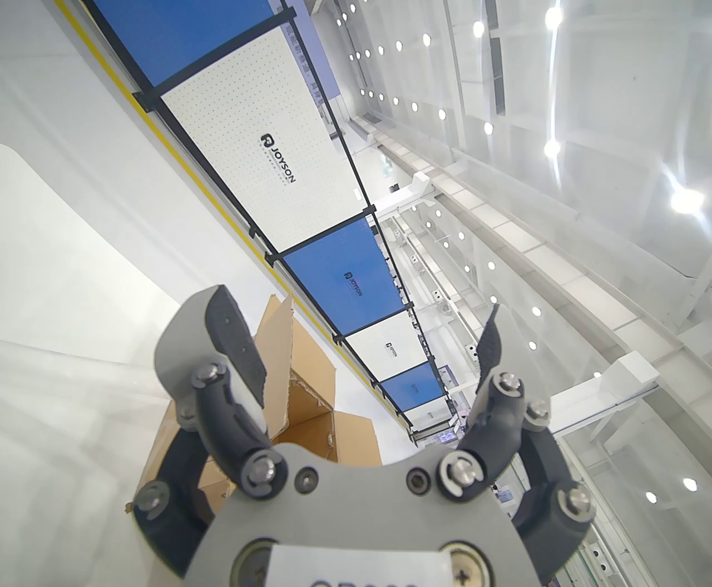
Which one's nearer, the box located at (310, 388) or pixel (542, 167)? the box located at (310, 388)
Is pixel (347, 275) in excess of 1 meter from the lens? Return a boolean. True
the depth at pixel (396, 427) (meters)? It's about 4.84 meters away.
